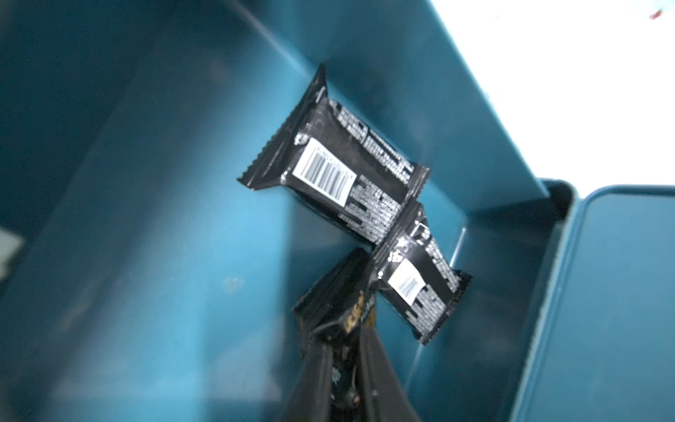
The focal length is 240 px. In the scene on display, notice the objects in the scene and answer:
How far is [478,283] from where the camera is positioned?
152 mm

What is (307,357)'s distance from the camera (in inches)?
3.14

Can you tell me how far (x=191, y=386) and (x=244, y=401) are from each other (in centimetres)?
2.6

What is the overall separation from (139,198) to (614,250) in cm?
16.0

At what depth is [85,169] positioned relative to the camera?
0.070m

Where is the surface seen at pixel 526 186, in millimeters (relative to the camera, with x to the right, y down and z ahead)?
(85, -10, 107)

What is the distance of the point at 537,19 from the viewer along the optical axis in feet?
0.711

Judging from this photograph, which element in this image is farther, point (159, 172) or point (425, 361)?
point (425, 361)

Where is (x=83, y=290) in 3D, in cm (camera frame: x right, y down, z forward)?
(-7.9, 2.3, 7.3)

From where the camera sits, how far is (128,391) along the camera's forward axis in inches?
3.25

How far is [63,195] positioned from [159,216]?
0.92 inches

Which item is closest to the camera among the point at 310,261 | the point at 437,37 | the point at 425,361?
the point at 437,37

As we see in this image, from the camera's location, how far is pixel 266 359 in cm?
11.1

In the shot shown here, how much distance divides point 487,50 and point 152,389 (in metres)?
0.268

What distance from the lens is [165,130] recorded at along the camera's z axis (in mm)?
80

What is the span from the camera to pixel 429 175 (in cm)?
13.7
